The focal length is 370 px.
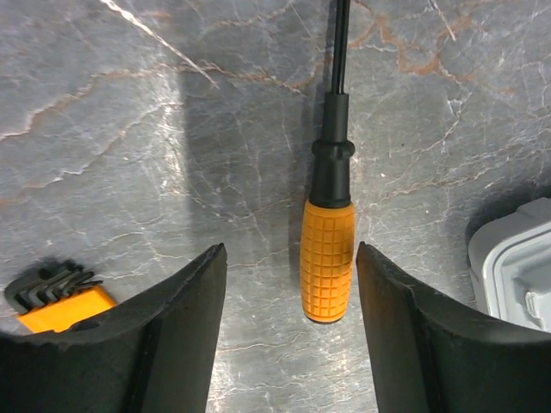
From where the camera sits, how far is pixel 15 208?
6.01 inches

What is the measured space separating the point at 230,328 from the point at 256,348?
20 mm

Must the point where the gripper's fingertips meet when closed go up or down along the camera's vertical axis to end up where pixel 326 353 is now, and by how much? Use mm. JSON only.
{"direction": "down", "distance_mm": 60}

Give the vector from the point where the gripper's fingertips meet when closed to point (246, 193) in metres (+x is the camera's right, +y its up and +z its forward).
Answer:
(-0.018, 0.024, 0.006)

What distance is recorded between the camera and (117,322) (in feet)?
0.254

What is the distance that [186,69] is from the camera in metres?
0.133

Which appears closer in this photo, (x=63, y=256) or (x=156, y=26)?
(x=156, y=26)

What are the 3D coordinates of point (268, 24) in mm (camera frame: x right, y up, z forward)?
(-2, 63, 128)

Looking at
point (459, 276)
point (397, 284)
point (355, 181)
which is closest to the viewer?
point (397, 284)

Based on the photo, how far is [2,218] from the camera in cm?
15.4

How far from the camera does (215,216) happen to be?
159 millimetres

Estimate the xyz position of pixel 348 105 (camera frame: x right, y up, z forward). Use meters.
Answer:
(0.028, 0.039, 0.142)

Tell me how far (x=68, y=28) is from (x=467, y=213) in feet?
0.569

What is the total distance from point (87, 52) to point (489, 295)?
18.4cm

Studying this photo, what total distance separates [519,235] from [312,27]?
0.378 ft

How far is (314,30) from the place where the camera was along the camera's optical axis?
0.130 meters

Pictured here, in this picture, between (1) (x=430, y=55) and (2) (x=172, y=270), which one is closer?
(1) (x=430, y=55)

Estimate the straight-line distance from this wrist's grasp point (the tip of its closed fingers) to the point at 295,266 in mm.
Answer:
26

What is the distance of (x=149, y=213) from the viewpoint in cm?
15.7

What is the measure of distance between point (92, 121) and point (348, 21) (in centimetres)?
9.8

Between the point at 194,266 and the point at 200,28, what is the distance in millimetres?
80

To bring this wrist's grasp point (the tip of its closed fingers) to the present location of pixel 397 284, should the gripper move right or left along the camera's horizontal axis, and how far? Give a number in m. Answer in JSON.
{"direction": "right", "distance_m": 0.026}

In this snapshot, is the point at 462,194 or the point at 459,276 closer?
the point at 462,194

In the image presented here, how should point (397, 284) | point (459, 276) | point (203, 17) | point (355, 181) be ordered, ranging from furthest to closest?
point (459, 276), point (355, 181), point (203, 17), point (397, 284)

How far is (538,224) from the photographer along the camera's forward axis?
0.144 metres

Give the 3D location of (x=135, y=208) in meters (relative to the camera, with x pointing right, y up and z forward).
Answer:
(-0.057, -0.001, 0.156)

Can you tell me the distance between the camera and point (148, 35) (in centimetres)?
12.8
